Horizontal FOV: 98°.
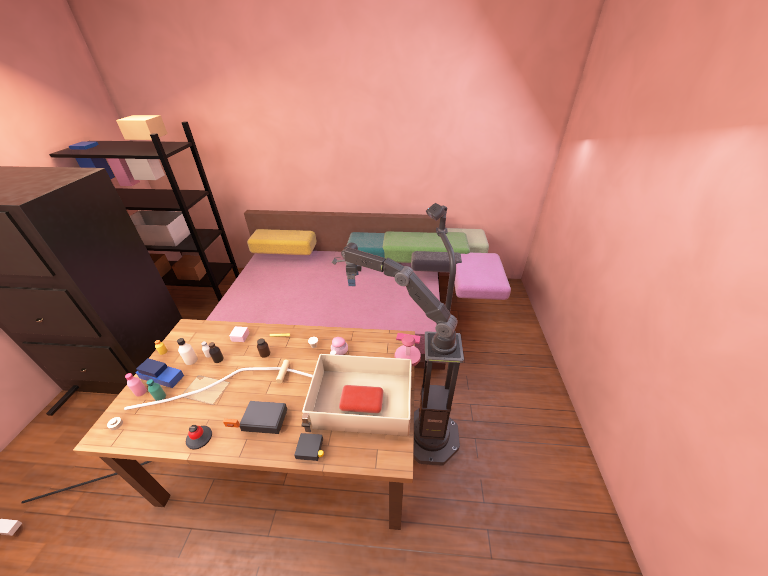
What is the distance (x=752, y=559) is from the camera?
1.16m

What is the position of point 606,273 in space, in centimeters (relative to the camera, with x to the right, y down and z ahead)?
(140.5, -9.2, 209.6)

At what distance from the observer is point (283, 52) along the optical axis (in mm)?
2585

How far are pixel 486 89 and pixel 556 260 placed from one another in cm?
149.9

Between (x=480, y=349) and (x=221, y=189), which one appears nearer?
(x=480, y=349)

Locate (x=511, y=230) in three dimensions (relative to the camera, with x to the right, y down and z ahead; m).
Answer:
(1.283, -0.578, 3.338)

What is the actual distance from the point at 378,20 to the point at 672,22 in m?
1.78

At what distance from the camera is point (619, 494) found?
1.88 metres

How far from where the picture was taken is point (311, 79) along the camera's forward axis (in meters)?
2.68

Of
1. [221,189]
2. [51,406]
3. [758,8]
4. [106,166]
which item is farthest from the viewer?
[221,189]

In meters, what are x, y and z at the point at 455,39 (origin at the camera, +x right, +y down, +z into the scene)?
(0.527, -1.832, 2.447)

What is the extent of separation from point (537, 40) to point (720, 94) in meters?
1.48

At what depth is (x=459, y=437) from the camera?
2255 millimetres

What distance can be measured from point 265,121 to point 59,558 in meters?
3.18

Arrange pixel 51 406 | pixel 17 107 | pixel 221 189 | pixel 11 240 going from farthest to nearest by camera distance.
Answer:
pixel 221 189 → pixel 51 406 → pixel 17 107 → pixel 11 240

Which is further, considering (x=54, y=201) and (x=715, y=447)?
(x=54, y=201)

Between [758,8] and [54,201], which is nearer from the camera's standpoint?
[758,8]

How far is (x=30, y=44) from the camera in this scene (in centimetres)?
227.9

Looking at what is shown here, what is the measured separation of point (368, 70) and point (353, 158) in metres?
0.69

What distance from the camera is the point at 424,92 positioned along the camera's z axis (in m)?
2.67

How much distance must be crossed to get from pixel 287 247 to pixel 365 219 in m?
0.79

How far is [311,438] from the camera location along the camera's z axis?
1.48 meters

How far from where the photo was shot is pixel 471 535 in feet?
5.96
